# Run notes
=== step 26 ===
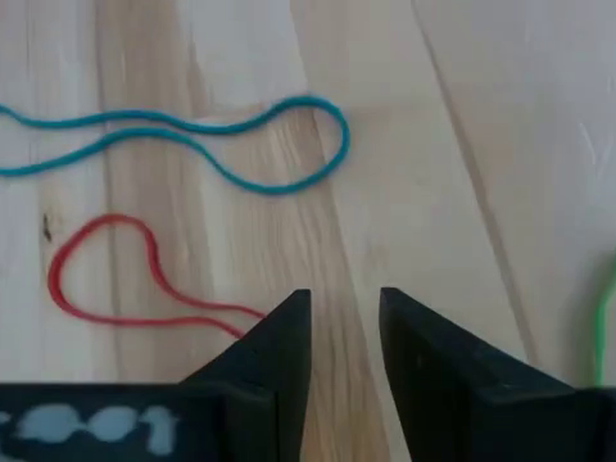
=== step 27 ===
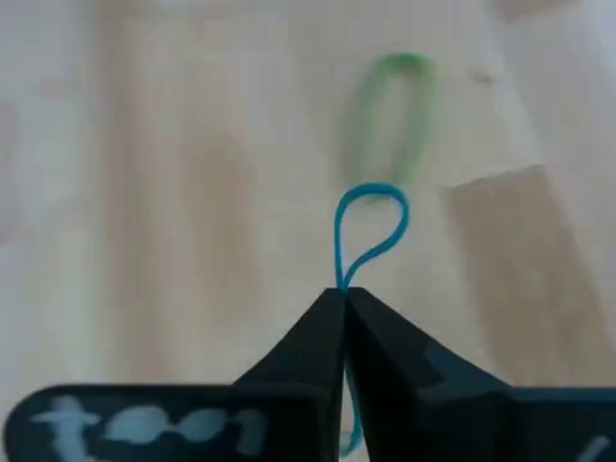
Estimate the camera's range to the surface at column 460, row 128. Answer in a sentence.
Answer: It's about 7.4 inches away.
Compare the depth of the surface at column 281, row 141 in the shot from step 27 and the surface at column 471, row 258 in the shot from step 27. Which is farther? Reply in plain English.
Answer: Looks like the surface at column 281, row 141 in the shot from step 27.
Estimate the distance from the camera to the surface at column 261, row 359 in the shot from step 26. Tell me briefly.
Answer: Maybe 2.6 inches.
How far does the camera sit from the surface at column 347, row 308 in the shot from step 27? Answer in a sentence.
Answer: It's 3.6 inches away.
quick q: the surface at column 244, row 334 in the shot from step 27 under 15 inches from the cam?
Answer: yes
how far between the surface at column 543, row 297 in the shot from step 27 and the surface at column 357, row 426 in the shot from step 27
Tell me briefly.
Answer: Approximately 3.6 inches.
